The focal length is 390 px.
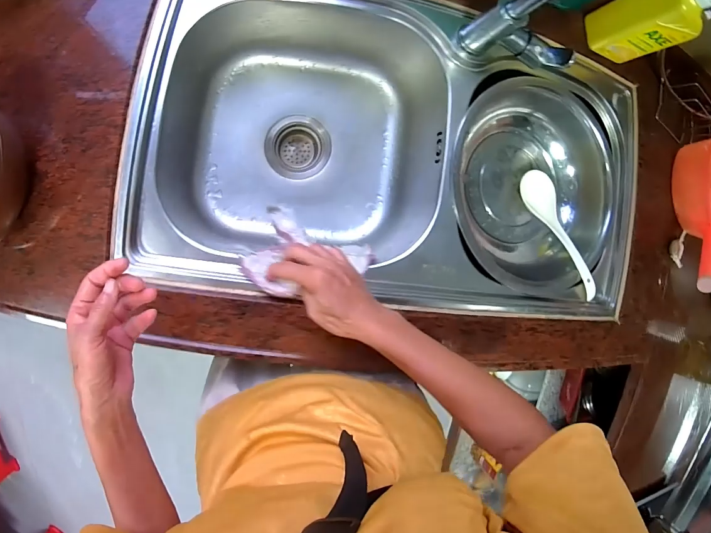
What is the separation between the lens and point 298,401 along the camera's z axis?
0.367 metres

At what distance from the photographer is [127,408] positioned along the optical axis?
271mm

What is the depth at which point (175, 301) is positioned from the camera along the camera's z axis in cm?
41.2

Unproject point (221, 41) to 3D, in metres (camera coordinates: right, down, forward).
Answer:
(-0.199, -0.337, 0.482)

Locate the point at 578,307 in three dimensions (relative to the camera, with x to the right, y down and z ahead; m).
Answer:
(0.358, 0.069, 0.546)

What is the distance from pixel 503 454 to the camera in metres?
0.321

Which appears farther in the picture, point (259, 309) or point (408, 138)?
point (408, 138)

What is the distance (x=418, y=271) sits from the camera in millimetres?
486

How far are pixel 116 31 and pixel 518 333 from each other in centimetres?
66.7

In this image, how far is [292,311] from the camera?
438 mm

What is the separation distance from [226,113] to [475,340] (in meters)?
0.518

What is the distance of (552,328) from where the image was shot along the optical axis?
1.685 ft

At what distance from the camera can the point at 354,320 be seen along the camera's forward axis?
385 mm

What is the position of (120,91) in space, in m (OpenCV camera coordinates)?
(-0.276, -0.204, 0.359)

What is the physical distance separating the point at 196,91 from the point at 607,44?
0.649 metres

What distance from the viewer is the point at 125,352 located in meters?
0.297

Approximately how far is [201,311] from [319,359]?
0.503 feet

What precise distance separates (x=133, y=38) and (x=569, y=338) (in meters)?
0.737

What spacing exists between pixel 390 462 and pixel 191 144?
51.8cm
